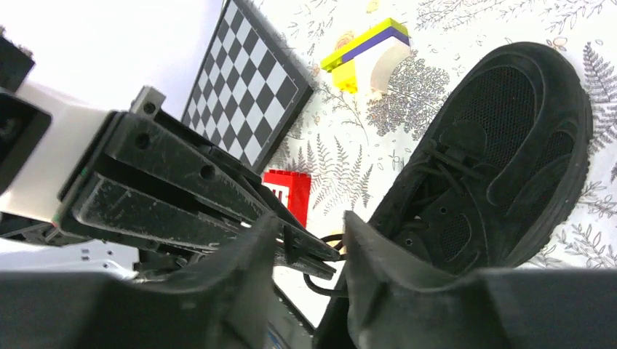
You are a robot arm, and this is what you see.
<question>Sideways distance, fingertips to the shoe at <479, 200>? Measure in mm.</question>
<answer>Right 106 mm</answer>
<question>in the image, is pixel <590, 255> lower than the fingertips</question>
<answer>Yes</answer>
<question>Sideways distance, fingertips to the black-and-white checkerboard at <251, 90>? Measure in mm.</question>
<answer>Left 94 mm</answer>
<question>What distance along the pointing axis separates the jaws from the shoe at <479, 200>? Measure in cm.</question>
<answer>3.4 cm</answer>
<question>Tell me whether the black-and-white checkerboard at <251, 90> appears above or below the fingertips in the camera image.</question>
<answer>Above</answer>
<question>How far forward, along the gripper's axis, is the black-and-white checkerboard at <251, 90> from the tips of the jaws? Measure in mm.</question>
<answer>342 mm</answer>
